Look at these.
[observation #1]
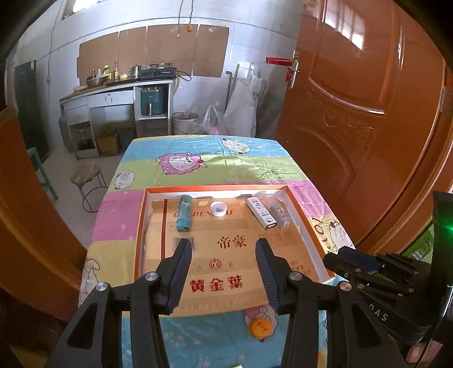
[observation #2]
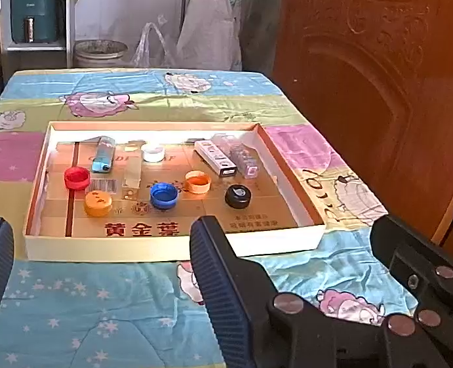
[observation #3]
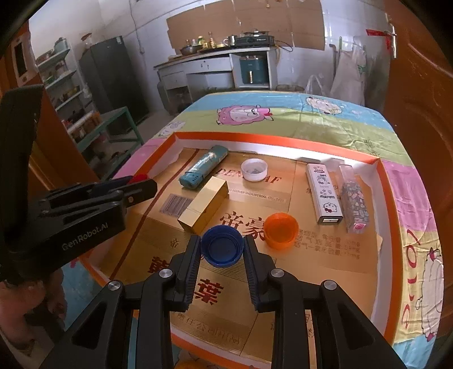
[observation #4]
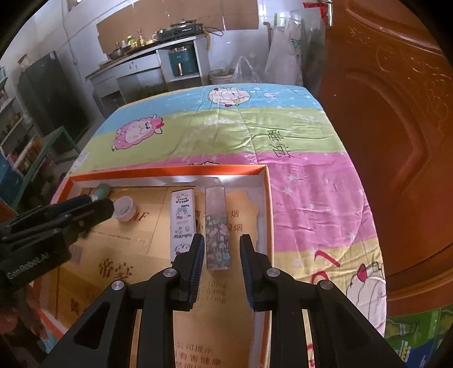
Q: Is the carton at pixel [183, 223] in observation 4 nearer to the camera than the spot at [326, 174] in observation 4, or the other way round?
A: carton at pixel [183, 223] in observation 4
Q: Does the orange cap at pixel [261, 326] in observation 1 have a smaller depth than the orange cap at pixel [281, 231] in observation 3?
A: No
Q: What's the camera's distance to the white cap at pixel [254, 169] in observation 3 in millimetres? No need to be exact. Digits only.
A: 200
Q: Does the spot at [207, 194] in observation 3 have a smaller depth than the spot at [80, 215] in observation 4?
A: No
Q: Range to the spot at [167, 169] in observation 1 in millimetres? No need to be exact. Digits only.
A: 414
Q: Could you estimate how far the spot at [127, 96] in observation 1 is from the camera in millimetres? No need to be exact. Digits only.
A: 1162
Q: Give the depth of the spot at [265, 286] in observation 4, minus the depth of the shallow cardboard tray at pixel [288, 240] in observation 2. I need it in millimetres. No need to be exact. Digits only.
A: -336
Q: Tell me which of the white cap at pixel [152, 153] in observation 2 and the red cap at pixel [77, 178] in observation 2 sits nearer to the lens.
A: red cap
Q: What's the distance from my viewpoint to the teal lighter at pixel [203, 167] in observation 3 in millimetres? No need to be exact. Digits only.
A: 212
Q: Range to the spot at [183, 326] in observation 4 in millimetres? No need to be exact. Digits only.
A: 115
